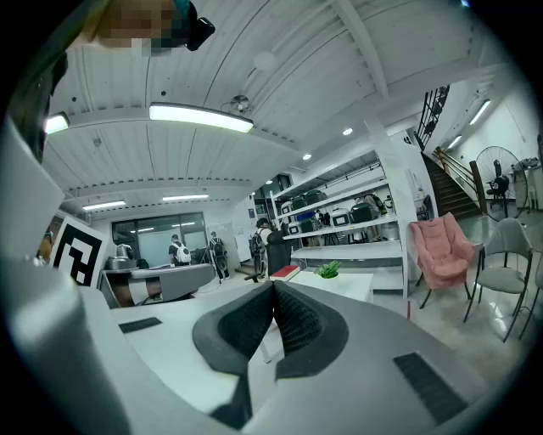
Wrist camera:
Quick one: depth of the point at [167, 238] (metres)? Roughly is fine. -> Approximately 3.8 m.
Depth to the point at [215, 289], please. Answer in metres. Roughly is fine. -> Approximately 3.0 m.
Estimate how far from the lens the point at [377, 148] is. Answer in metres. Roughly is fine. -> Approximately 1.2 m.
The point at [170, 140] closer than 0.9 m to the lens? Write 1 for yes and 0 for no. -> 0
